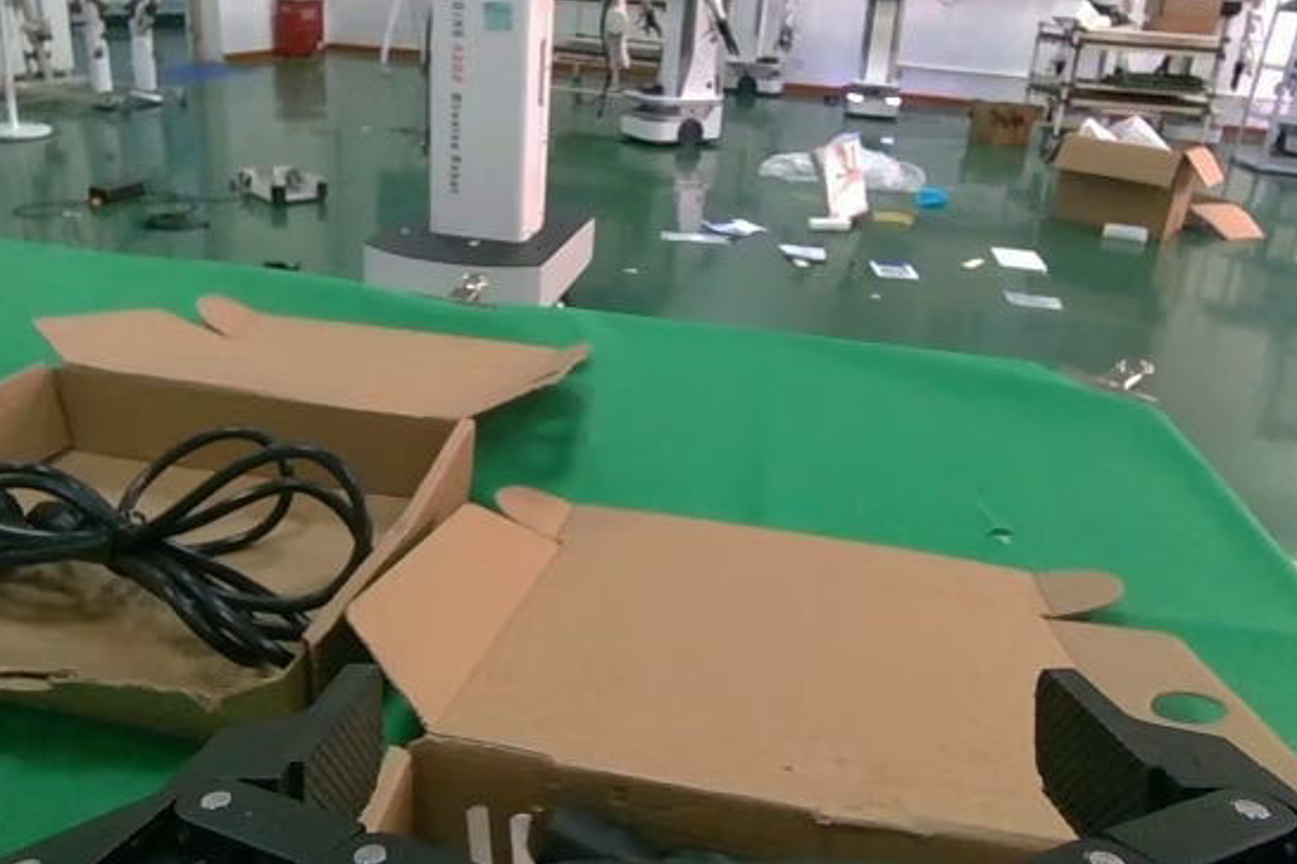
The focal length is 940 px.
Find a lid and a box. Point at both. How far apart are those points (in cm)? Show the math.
Lid: pixel (324, 362), depth ≈ 64.9 cm
Box: pixel (74, 641), depth ≈ 38.7 cm
Offset across the image ≈ 10.2 cm
Depth offset = 64.9 - 38.7 = 26.2 cm
Distance = sqrt(offset across the image^2 + depth offset^2) = sqrt(10.2^2 + 26.2^2) = 28.1 cm
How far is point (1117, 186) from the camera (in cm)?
432.2
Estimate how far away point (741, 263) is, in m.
3.551
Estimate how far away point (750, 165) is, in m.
5.167
